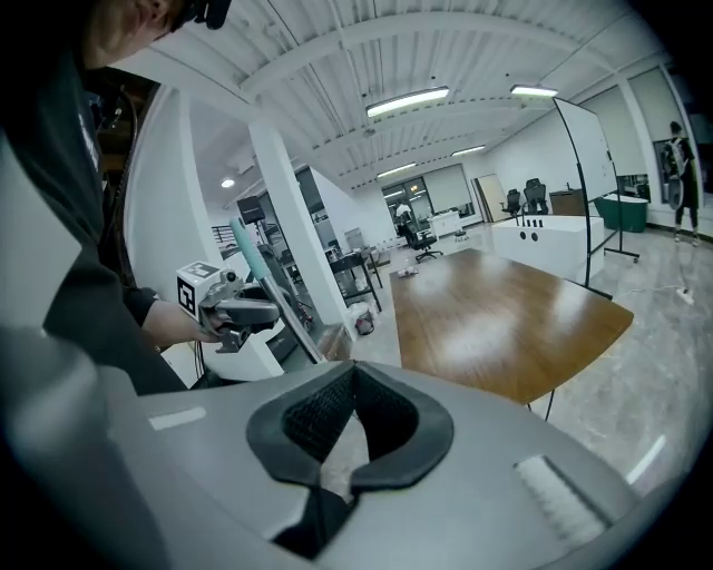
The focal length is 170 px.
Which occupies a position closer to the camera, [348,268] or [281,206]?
[281,206]

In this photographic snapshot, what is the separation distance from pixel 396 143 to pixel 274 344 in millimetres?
4556

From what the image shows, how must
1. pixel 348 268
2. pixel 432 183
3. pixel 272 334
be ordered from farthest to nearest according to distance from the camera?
pixel 432 183, pixel 348 268, pixel 272 334

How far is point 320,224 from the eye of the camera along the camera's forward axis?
658.5 centimetres

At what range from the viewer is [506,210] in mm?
4027

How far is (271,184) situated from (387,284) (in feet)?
8.18

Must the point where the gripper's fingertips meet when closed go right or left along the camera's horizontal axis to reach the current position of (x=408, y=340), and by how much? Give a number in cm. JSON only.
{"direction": "right", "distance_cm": 15.3}

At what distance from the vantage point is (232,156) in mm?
3727

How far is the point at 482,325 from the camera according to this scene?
0.37 metres

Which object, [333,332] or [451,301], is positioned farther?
[333,332]

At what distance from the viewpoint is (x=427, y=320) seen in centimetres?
50.5

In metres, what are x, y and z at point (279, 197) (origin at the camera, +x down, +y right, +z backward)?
(-0.765, -0.735, -1.427)

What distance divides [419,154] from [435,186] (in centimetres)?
127.5

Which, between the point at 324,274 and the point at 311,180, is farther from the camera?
the point at 311,180

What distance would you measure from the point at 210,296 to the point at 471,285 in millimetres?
760

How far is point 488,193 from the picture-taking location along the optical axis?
173.13 inches

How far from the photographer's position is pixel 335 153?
301.5 cm

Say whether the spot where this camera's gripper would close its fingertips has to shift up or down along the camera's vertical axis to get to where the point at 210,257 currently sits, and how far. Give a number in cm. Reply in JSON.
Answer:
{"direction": "up", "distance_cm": 16.6}

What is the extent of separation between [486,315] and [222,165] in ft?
22.41

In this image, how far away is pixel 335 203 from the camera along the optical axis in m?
6.02

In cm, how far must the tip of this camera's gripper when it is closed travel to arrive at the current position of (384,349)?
157.1

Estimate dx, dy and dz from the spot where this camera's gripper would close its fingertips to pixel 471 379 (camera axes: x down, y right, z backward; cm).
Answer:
(14.3, 23.0, -15.5)

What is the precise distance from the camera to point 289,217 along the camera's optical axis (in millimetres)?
1472

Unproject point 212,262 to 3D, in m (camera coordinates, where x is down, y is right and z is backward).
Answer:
(-0.089, -0.797, -0.762)

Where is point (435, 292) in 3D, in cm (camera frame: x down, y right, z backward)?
(5.7, 32.0, -65.3)

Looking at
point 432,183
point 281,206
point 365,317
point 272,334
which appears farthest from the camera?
point 432,183

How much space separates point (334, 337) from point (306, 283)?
1.971 ft
